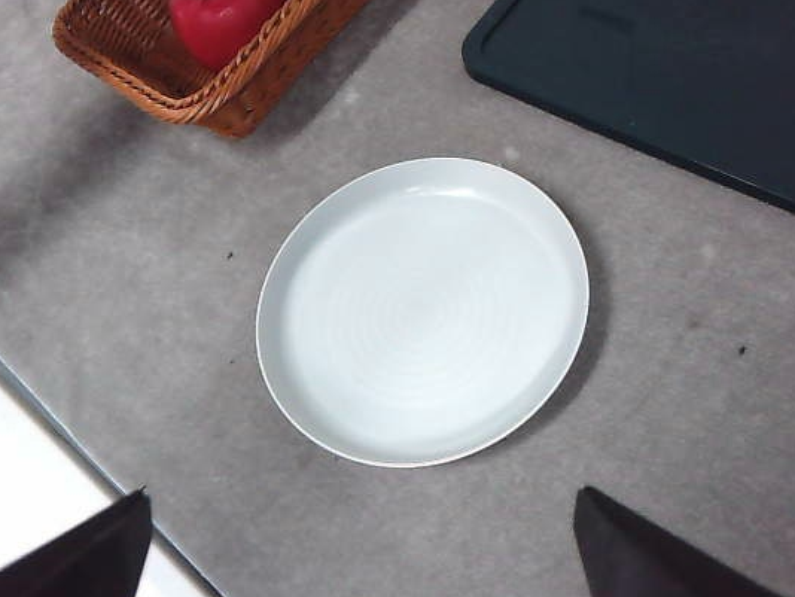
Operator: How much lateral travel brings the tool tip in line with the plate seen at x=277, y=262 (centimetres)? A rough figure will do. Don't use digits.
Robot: left by five centimetres
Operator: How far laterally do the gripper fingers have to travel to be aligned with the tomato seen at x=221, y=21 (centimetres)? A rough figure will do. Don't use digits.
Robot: left by nine centimetres
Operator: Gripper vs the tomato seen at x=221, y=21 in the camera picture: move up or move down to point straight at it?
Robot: up
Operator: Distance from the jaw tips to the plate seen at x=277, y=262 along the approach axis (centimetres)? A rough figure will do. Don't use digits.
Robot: twenty-nine centimetres
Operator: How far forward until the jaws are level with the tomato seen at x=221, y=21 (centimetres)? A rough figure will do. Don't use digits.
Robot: thirty-nine centimetres
